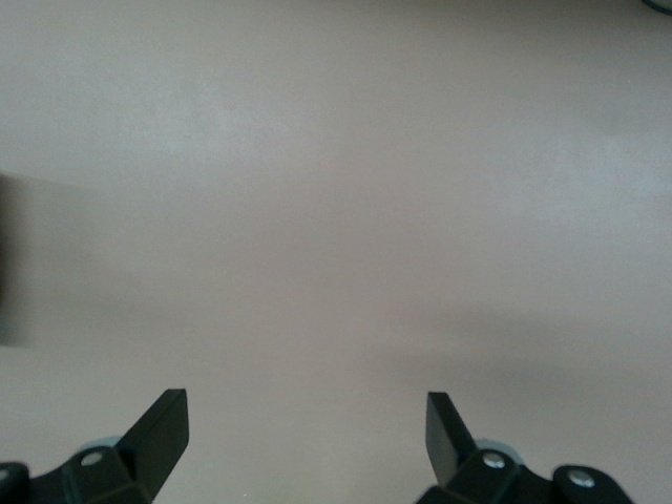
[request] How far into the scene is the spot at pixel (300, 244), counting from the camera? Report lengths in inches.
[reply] Close to 22.9 in.
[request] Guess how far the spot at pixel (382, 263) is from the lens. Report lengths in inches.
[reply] It's roughly 22.9 in from the lens.
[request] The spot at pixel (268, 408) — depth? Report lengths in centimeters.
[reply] 61.7 cm or so.
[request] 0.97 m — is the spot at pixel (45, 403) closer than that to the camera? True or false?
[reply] True.
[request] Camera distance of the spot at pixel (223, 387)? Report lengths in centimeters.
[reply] Depth: 61.5 cm.
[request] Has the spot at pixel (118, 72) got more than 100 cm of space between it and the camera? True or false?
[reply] False.
